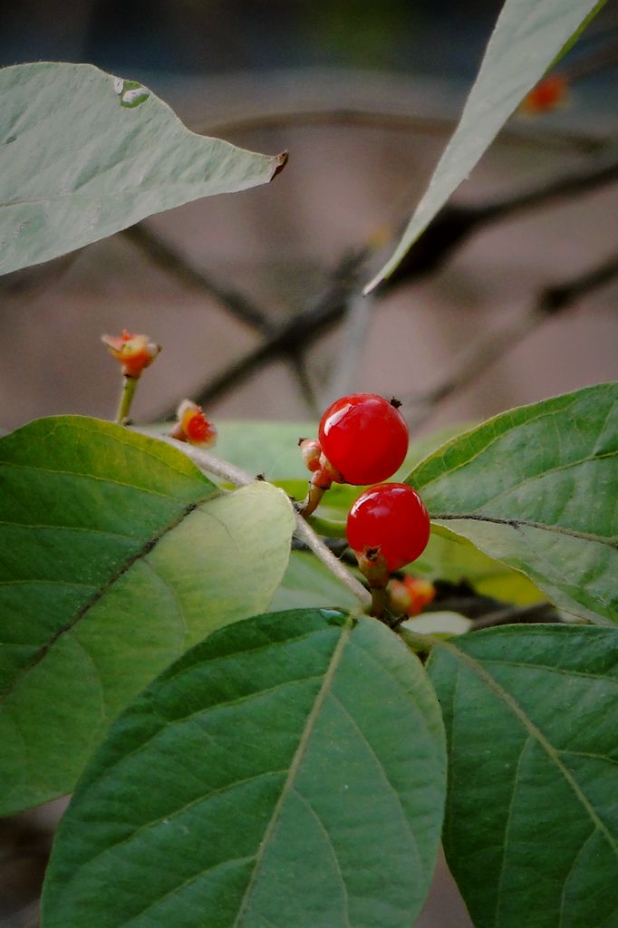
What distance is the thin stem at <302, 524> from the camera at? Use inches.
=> Roughly 4.2 inches
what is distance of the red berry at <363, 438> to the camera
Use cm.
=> Roughly 11.0 centimeters
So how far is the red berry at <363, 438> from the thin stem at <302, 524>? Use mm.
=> Roughly 9 millimeters
